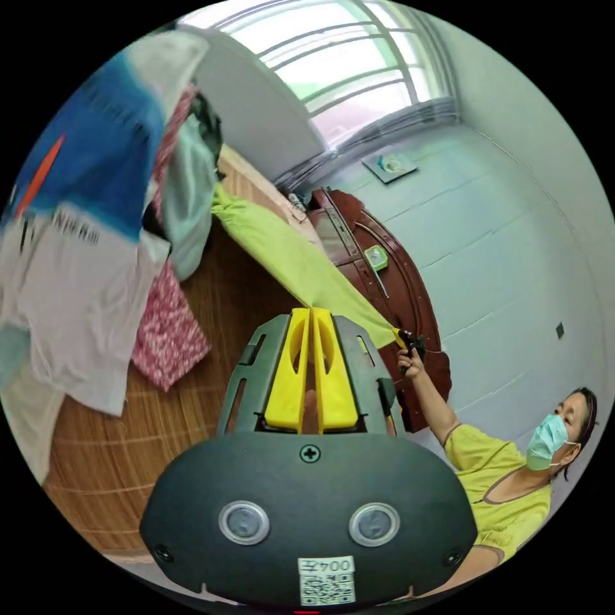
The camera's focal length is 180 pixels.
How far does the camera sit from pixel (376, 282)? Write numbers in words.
Five feet

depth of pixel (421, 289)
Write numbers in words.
Five feet

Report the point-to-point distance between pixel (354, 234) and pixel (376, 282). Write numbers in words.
Three feet

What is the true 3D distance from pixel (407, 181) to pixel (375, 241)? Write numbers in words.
Four feet

